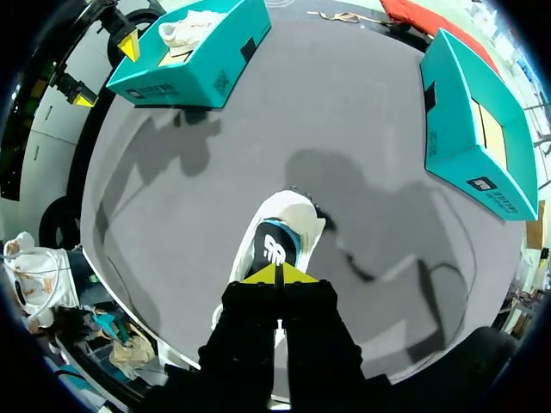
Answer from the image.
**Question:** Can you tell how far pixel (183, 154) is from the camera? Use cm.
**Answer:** 32.8

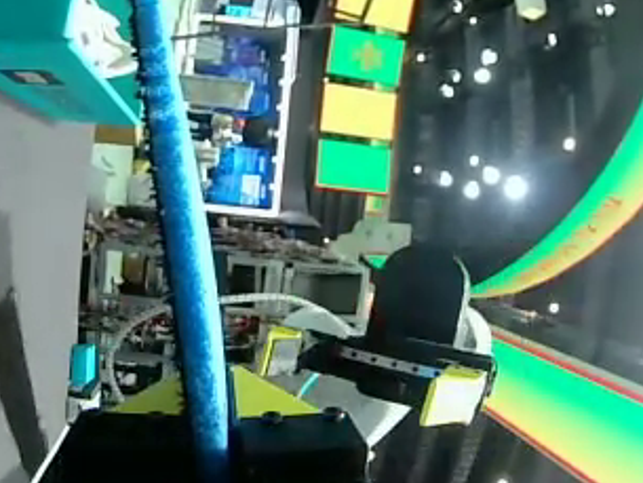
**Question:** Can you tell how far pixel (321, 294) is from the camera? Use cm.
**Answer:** 244.8

